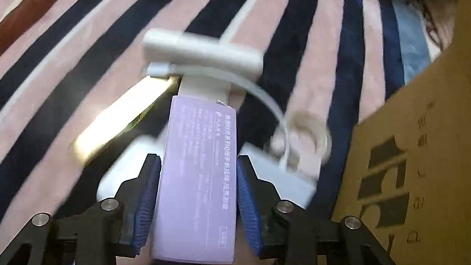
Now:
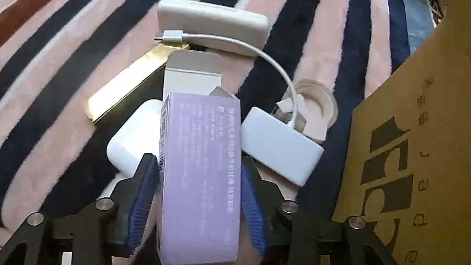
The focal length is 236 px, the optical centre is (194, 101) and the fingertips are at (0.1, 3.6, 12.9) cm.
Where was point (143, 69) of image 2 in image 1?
[130, 106]
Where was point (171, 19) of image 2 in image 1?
[158, 53]
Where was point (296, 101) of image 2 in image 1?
[288, 138]
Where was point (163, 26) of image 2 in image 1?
[150, 58]
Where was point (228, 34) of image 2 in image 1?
[217, 66]
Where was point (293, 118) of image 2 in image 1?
[285, 156]
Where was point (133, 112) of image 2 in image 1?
[124, 149]
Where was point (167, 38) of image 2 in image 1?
[154, 71]
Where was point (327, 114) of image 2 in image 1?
[320, 149]
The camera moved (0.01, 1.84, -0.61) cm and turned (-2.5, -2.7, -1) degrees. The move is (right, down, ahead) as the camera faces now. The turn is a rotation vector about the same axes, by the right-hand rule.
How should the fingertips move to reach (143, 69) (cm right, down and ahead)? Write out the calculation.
Match in image 1: (130, 106)
Lens distortion: small
With the camera's turn undone = (130, 106) rotated by (2.5, 2.7, 1) degrees = (142, 95)
Disparity in y = 95 - 69 = 26 px
Pixels from centre = 95 - 101 = -6 px
Depth = (focal length * move down - pixels from centre * move ahead) / disparity = (236 * 1.84 - (-6) * (-0.61)) / 26 = (434.24 - 3.66) / 26 = 430.58 / 26 = 16.6 cm
Right of the camera = (x - centre x) * depth / focal length = (143 - 194) * 16.6 / 236 = -3.6 cm
Down from the camera = (y - centre y) * depth / focal length = (69 - 101) * 16.6 / 236 = -2.3 cm
From the fingertips = (right, down, depth) - fingertips = (-3.6, -2.3, 16.6) - (0.1, 3.6, 12.9) = (-3.7, -5.9, 3.7) cm
If I closed now, would that point be between the fingertips? no
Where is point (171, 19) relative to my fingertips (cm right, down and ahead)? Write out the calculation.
Match in image 1: (158, 53)
Lens distortion: too large to triangulate
Estimated depth ~ 16.8 cm
Right of the camera ~ -1.7 cm
Down from the camera ~ -6.1 cm
From the fingertips = (right, down, depth) - fingertips = (-1.7, -6.1, 16.8) - (0.1, 3.6, 12.9) = (-1.8, -9.7, 3.9) cm
If I closed now, would that point be between the fingertips? no
